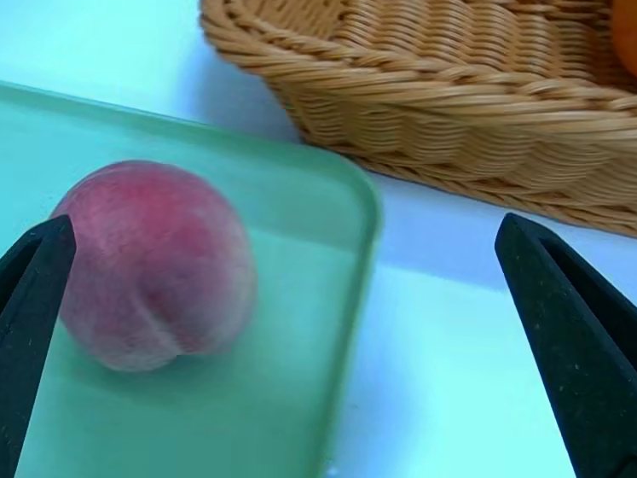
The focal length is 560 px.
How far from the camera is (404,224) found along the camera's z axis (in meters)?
0.258

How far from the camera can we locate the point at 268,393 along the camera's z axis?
0.205m

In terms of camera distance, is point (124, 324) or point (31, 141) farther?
point (31, 141)

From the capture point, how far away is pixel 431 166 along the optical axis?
25.0 cm

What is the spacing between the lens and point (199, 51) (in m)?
0.317

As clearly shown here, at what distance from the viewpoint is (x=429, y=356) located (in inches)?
8.80

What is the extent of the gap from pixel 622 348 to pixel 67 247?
108 millimetres

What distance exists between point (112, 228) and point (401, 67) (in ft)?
0.338

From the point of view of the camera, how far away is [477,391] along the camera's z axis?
0.217m

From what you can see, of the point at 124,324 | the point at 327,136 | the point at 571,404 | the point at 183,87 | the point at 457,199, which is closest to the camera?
the point at 571,404

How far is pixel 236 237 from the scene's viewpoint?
0.582 ft

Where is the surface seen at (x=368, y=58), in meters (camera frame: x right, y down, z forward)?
(0.015, -0.058, 0.185)

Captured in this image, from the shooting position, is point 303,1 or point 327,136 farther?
point 303,1

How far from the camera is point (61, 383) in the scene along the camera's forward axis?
0.199 m

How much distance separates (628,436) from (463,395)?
13.2cm

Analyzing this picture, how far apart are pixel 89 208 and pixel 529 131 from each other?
13.5 centimetres

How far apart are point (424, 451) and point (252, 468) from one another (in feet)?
0.201

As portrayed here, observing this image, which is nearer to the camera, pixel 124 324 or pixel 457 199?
pixel 124 324

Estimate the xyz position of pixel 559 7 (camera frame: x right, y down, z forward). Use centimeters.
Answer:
(12.6, -12.3, 32.1)

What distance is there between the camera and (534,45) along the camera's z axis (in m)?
0.313

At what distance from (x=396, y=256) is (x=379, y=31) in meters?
0.134

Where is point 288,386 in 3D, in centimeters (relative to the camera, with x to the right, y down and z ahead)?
(-1.2, 5.5, 20.8)

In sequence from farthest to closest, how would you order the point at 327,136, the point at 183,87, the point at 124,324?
the point at 183,87
the point at 327,136
the point at 124,324
